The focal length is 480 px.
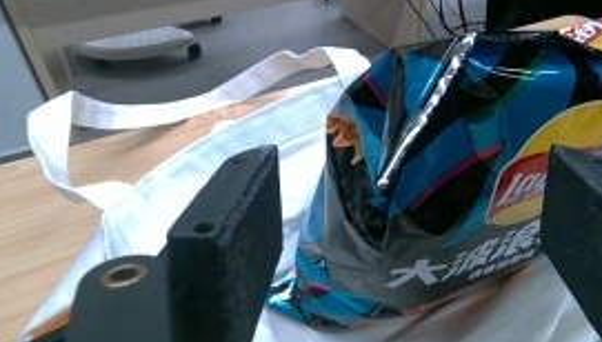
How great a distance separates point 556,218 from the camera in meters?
0.09

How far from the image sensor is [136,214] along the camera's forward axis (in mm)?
263

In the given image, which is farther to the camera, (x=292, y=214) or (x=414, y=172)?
(x=292, y=214)

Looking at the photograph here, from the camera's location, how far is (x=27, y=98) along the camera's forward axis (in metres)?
1.27

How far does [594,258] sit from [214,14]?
1401 mm

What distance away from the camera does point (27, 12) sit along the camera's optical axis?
3.944ft

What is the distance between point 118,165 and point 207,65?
1.46 metres

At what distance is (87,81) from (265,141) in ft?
5.39

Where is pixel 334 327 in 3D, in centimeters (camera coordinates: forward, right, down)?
(25.3, 1.8, 8.1)

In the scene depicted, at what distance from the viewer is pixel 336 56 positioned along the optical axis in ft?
1.09

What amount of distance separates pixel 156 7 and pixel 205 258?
1.36 m

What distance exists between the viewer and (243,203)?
84 millimetres

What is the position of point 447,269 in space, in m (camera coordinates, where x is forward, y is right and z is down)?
(0.176, 0.055, 0.037)

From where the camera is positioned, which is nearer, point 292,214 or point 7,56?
point 292,214

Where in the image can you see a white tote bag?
[214,163]

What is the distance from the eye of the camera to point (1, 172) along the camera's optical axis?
0.42 m

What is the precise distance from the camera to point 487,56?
0.13 m

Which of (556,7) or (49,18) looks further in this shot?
(556,7)
